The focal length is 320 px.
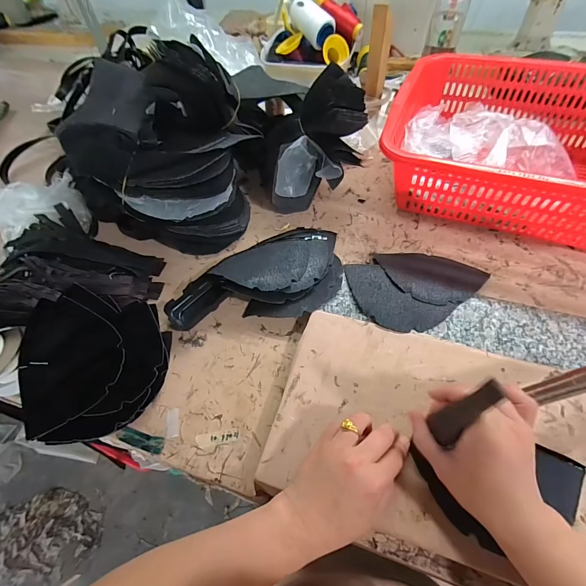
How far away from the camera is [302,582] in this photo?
0.949 ft

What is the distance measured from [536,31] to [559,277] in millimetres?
671

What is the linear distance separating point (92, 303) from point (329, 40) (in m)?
0.67

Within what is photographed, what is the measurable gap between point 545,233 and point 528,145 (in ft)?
0.44

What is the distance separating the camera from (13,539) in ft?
3.00

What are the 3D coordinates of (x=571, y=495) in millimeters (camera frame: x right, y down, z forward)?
(260, 189, 300)

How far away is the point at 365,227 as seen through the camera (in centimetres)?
54.9

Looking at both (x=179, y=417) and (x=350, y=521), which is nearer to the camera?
(x=350, y=521)

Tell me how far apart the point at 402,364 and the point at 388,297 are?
3.71 inches

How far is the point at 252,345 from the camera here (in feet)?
1.44

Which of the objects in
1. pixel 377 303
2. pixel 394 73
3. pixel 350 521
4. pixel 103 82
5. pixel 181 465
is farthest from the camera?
pixel 394 73

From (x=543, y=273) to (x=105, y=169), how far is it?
2.142 feet

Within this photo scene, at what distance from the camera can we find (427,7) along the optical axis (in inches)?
28.85

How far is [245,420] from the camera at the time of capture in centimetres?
38.3

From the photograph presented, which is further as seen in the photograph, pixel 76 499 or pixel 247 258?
pixel 76 499

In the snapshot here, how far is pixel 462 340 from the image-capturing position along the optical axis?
403 millimetres

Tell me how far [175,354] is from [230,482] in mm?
175

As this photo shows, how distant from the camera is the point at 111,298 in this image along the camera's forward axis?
44.7 cm

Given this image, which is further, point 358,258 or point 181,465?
point 358,258

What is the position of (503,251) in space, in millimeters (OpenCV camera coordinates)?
(327, -64, 499)

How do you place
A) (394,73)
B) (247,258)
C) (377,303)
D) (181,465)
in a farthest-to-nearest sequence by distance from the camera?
(394,73) → (247,258) → (377,303) → (181,465)

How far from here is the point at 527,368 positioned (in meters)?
0.38

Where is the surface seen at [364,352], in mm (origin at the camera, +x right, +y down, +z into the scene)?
(89, 74, 400)
